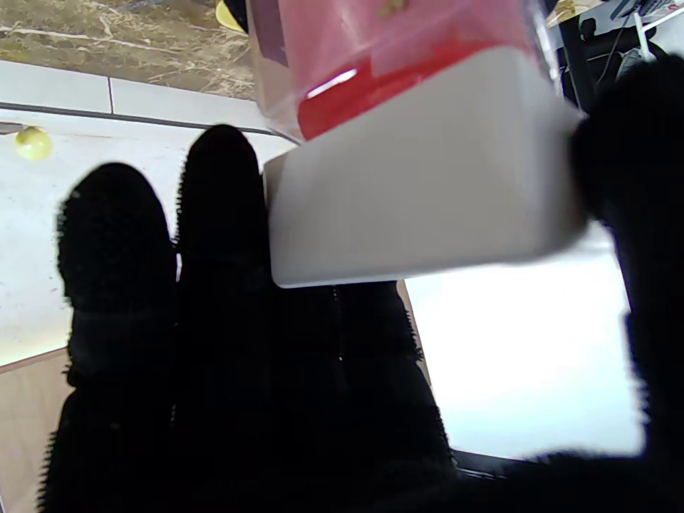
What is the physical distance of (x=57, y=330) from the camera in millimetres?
492

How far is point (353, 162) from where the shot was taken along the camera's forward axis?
0.256ft

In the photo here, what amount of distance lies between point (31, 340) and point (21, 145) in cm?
26.0

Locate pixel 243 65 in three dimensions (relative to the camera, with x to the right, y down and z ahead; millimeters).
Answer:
(-147, -284, 567)

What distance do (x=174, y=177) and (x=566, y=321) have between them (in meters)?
1.538

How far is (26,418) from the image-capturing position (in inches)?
17.16

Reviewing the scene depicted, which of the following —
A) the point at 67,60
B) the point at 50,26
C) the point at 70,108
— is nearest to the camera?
the point at 50,26

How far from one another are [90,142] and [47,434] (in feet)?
1.331

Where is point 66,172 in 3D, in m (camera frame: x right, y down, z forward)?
(-0.396, -0.122, 0.531)

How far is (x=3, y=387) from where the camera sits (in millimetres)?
429

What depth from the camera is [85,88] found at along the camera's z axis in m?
0.528

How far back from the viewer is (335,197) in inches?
3.19

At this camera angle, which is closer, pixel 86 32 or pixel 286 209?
pixel 286 209

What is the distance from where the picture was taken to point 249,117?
2.534 feet

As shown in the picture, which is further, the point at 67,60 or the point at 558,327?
the point at 558,327

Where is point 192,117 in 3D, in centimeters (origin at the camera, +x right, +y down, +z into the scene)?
(-27.0, -25.1, 68.1)

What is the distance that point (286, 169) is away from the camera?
0.302ft

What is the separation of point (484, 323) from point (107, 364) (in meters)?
1.735

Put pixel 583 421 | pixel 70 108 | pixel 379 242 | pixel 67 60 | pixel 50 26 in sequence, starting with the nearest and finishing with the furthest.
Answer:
1. pixel 379 242
2. pixel 50 26
3. pixel 67 60
4. pixel 70 108
5. pixel 583 421

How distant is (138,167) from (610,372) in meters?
1.737

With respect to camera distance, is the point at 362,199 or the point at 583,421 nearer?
the point at 362,199

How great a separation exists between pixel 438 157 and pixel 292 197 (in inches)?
1.40

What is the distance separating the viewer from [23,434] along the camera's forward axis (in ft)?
1.407
